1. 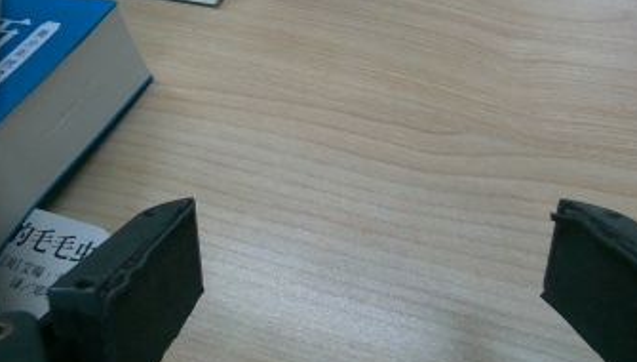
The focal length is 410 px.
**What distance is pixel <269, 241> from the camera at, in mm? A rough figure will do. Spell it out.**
one hundred forty-four millimetres

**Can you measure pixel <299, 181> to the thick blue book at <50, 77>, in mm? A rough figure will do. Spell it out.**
eighty-nine millimetres

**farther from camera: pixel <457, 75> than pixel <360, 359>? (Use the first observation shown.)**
yes

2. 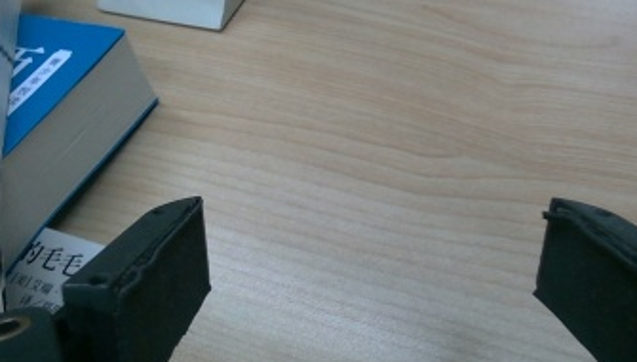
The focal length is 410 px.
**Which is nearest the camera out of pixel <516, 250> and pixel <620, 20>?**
pixel <516, 250>

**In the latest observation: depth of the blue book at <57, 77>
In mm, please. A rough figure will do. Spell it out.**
one hundred fifty-one millimetres

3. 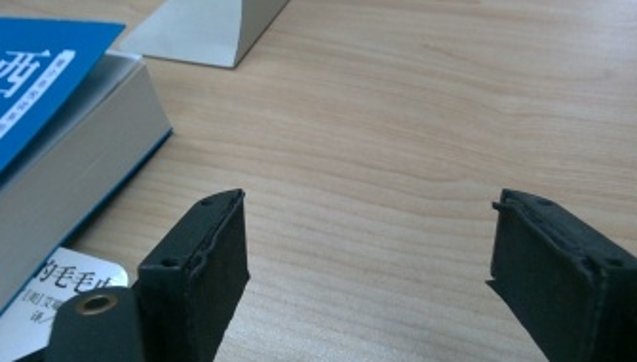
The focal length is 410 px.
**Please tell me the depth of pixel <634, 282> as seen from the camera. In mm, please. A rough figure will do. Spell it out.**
sixty-one millimetres

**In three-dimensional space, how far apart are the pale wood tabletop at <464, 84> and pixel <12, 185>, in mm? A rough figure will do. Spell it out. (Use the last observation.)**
one hundred ninety-five millimetres

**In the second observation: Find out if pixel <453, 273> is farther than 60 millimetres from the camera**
yes

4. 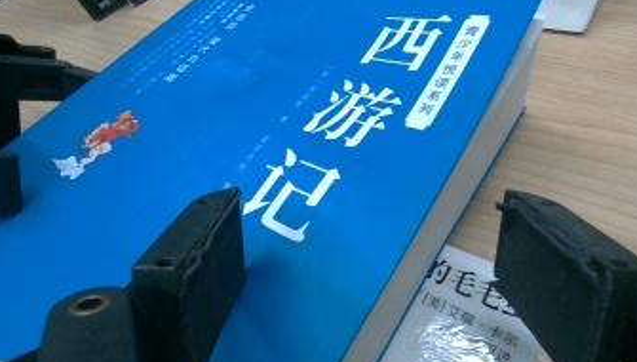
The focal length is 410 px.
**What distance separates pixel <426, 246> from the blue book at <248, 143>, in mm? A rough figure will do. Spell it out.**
sixty-three millimetres

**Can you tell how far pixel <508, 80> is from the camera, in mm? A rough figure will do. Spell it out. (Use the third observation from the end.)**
one hundred eighty-seven millimetres

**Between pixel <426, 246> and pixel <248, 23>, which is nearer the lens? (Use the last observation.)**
pixel <426, 246>

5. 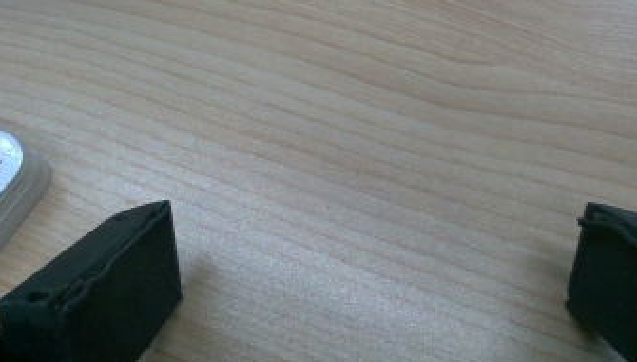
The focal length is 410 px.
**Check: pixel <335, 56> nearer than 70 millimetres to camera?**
no

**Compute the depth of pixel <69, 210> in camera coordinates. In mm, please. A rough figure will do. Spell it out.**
one hundred nine millimetres

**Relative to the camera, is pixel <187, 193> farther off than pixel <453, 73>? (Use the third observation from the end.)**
no

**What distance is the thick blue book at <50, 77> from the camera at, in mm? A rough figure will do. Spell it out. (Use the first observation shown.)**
one hundred thirty-eight millimetres

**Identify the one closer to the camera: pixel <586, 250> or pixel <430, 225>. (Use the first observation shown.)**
pixel <586, 250>

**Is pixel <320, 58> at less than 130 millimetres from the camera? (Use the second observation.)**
no

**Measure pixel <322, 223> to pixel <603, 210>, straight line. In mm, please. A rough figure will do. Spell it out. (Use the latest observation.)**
sixty millimetres

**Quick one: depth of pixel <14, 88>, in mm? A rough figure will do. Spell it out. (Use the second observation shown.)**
one hundred fifty millimetres

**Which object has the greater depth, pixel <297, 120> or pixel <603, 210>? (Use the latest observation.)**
pixel <297, 120>

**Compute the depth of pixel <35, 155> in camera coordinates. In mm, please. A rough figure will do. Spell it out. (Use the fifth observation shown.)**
one hundred ten millimetres

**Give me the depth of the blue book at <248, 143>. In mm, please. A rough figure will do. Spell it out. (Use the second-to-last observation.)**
one hundred thirty-three millimetres

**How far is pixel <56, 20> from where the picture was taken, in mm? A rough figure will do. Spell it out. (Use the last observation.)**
one hundred forty-three millimetres

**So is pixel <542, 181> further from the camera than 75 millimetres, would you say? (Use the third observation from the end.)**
yes

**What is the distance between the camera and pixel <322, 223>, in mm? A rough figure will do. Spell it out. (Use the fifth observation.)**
one hundred four millimetres

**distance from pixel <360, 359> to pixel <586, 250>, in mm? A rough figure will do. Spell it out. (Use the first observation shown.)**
seventy-three millimetres

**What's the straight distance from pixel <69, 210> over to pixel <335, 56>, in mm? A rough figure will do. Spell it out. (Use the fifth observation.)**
eighty-seven millimetres

